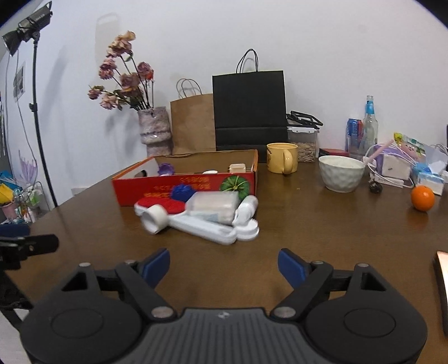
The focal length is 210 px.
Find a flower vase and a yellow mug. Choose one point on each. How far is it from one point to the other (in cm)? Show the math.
Flower vase: pixel (157, 132), depth ≈ 78.0 cm
Yellow mug: pixel (283, 161), depth ≈ 56.8 cm
Offset across the image ≈ 47.0 cm
Depth offset = 78.0 - 56.8 = 21.2 cm
Straight-line distance = √(offset across the image² + depth offset²) = √(47.0² + 21.2²) = 51.6 cm
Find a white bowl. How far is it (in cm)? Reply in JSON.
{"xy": [342, 174], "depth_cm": 40.2}
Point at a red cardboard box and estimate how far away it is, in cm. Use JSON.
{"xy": [171, 184], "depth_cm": 41.5}
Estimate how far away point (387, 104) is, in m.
0.574
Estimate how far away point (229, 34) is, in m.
0.631
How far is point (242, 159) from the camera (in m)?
0.599
